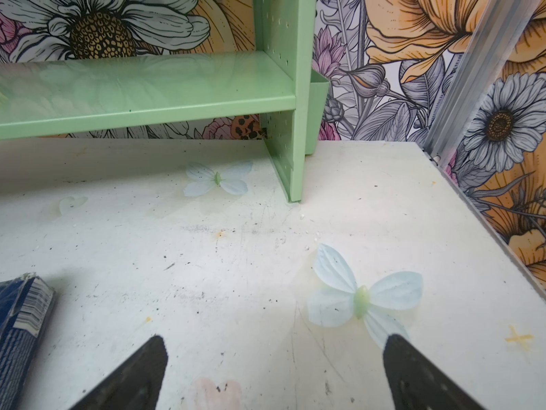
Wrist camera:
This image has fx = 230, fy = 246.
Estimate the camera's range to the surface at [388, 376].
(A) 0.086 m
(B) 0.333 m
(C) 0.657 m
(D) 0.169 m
A
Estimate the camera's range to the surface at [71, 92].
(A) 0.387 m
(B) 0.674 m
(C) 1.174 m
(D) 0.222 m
D
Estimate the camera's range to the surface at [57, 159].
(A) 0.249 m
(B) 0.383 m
B
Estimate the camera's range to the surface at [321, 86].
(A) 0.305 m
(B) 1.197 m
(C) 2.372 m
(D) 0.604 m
A
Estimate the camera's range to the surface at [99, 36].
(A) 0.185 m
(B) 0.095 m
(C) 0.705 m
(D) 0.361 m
D
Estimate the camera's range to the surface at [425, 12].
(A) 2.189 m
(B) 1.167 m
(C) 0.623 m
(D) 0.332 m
D
